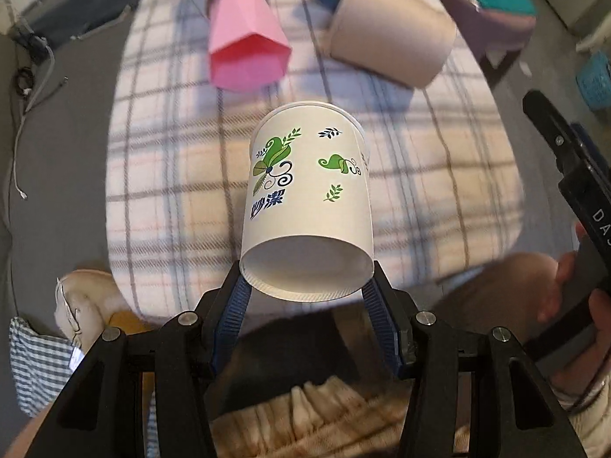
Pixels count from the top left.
> Should the photographer's focus distance for the paper cup at column 306, row 230 be set farther or nearer compared with that for the brown cup at column 384, row 30?
nearer
> First claim: the brown cup at column 384, row 30 is nearer the camera than the paper cup at column 306, row 230. Second claim: the paper cup at column 306, row 230 is nearer the camera than the brown cup at column 384, row 30. Which is true, the second claim or the first claim?
the second claim
